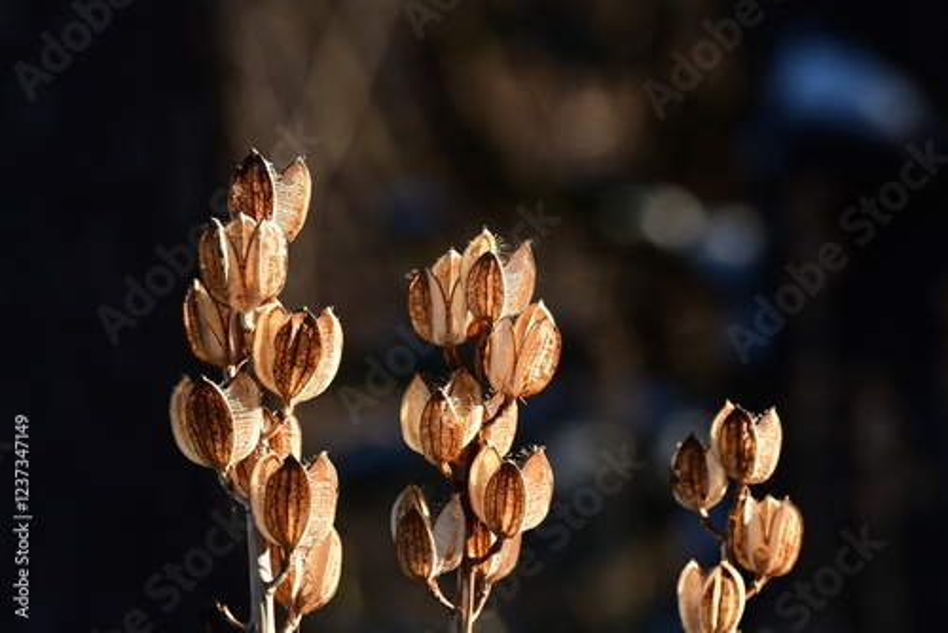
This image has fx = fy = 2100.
Q: What's the actual width across the dried seed pod @ [296, 351] in m?
A: 0.042m.
Q: depth of the dried seed pod @ [296, 351]
Report lengths in m.
A: 0.998m.
